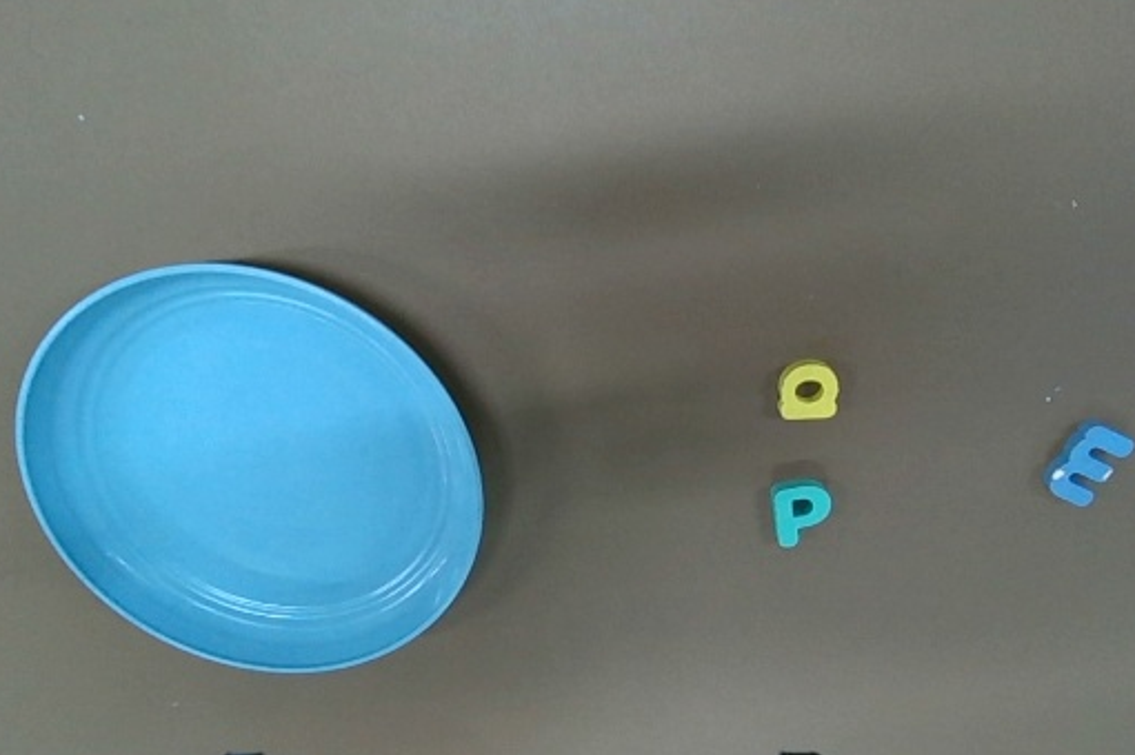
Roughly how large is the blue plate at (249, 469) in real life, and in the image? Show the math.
Physical size ≈ 19.6 cm
Edges: (26, 372), (471, 563)
Size in the image = √((471 - 26)² + (563 - 372)²) = 484 px
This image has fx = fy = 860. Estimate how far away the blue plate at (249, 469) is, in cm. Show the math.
Depth = focal length × physical size / size in the image = 860 × 19.6 / 484 = 34.8 cm
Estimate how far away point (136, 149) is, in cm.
33.0
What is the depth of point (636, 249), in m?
0.343
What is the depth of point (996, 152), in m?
0.325
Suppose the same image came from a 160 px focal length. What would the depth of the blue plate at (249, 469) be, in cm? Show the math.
Depth = focal length × physical size / size in the image = 160 × 19.6 / 484 = 6.5 cm
